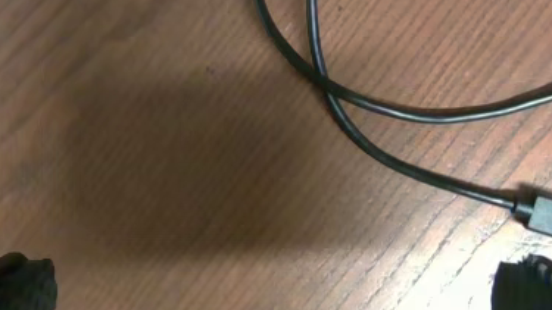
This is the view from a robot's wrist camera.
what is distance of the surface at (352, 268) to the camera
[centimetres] It's roughly 19.5 cm from the lens.
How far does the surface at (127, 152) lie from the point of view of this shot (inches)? Roughly 8.2 in.
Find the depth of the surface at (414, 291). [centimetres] Somewhere near 19.2 cm.
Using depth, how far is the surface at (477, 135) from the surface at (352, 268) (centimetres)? I'd say 7.3 cm.
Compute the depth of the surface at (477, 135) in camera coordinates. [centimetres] About 19.0 cm.
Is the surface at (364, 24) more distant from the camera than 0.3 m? no
